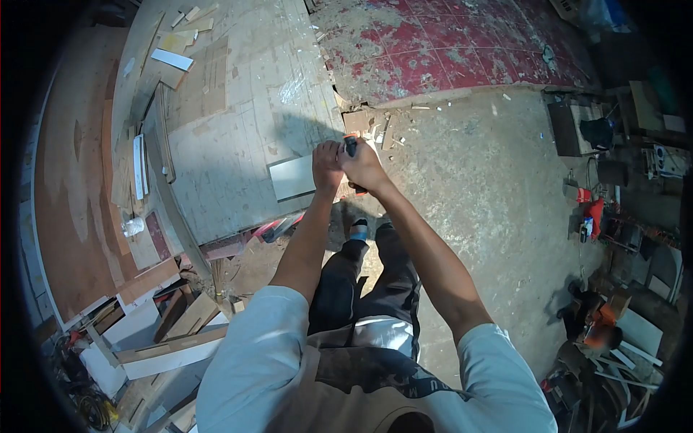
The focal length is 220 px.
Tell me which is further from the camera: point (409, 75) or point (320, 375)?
point (409, 75)

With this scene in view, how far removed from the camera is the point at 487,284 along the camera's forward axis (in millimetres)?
1490

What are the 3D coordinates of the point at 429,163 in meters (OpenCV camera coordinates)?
(0.432, -0.370, 1.279)

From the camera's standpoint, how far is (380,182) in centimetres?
36.1

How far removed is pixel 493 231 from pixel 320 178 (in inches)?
53.82

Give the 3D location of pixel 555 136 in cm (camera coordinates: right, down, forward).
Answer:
(164.1, -73.0, 118.2)

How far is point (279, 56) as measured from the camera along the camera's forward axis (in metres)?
0.51

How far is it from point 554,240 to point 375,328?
1.97 m

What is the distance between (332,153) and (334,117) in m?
0.13

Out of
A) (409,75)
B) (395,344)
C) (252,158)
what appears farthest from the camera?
(409,75)

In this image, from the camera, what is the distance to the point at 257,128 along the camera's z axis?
1.859 ft

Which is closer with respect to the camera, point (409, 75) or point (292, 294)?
point (292, 294)

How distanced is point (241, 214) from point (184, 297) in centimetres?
149.8

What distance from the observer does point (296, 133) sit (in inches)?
22.70

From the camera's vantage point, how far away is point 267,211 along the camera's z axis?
62.5cm

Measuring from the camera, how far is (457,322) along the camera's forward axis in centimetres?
30.1

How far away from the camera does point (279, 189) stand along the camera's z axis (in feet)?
1.94

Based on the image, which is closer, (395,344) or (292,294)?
(292,294)

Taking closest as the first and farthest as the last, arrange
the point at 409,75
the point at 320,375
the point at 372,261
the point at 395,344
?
the point at 320,375 → the point at 395,344 → the point at 409,75 → the point at 372,261

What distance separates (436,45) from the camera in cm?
97.2

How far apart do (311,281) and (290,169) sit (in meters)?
0.36

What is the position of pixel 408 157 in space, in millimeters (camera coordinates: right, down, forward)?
(297, -403, 1273)

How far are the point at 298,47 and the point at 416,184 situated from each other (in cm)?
102.1
